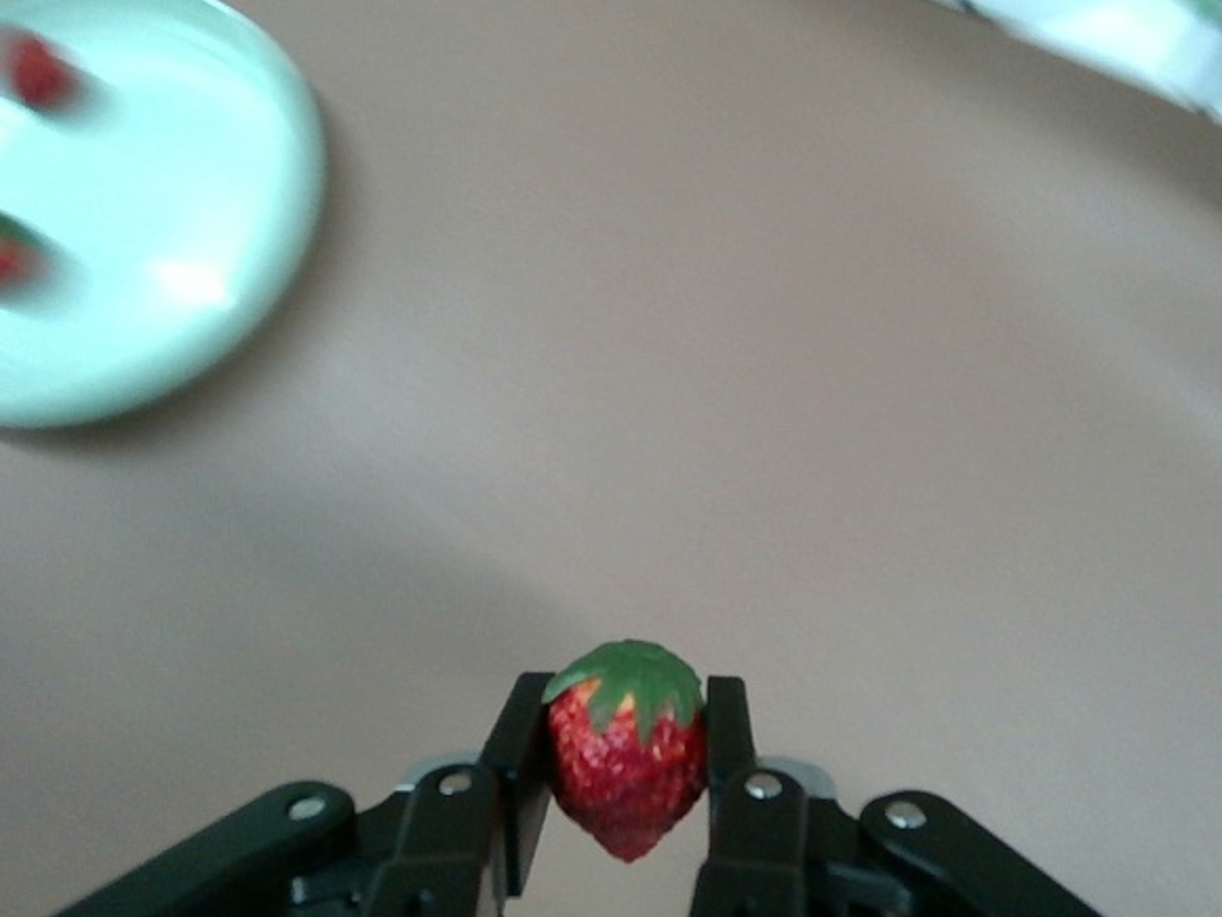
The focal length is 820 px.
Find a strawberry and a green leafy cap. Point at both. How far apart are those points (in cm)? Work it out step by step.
Strawberry: at (624, 705), depth ~ 13.3 cm
Green leafy cap: at (643, 669), depth ~ 13.9 cm
Offset in the image plane ~ 0.5 cm
Depth offset = 13.9 - 13.3 = 0.6 cm
Straight-line distance = sqrt(offset in the image plane**2 + depth offset**2) = sqrt(0.5**2 + 0.6**2) = 0.8 cm
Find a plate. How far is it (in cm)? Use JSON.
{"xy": [171, 188], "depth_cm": 33.9}
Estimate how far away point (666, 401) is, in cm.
31.7
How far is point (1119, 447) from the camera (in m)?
0.311
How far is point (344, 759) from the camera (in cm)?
28.6
